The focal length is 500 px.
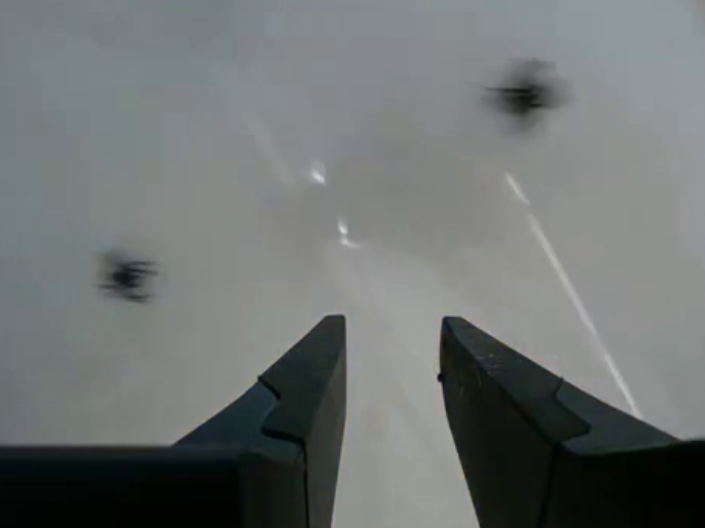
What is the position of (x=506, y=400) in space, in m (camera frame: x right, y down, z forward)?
(0.023, 0.020, 0.073)

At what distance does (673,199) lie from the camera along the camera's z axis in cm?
24.4

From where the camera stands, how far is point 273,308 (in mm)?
270

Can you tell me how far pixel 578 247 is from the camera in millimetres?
252

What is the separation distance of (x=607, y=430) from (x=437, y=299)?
20.2 cm

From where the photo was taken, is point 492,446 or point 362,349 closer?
point 492,446

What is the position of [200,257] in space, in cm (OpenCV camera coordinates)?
(-8.1, -0.3, 26.8)

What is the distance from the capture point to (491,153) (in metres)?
0.246

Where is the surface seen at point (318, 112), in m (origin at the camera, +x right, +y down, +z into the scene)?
(-0.017, -0.076, 0.249)

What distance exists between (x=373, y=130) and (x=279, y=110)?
0.048 meters

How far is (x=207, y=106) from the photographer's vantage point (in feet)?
0.828

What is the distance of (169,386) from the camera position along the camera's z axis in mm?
284

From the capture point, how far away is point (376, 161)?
0.251 meters

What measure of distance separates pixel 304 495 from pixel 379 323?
21.0cm

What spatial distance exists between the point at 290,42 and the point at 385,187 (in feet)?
0.278

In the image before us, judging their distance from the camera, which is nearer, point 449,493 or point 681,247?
point 681,247

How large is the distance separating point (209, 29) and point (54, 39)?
0.081 metres

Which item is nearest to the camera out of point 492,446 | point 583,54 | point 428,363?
point 492,446

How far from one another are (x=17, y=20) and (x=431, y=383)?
0.934 feet

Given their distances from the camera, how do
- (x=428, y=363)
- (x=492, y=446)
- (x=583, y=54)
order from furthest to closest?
(x=428, y=363) > (x=583, y=54) > (x=492, y=446)

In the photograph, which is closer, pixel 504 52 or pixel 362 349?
pixel 504 52

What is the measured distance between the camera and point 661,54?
0.232 metres

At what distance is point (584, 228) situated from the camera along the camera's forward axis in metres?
0.250
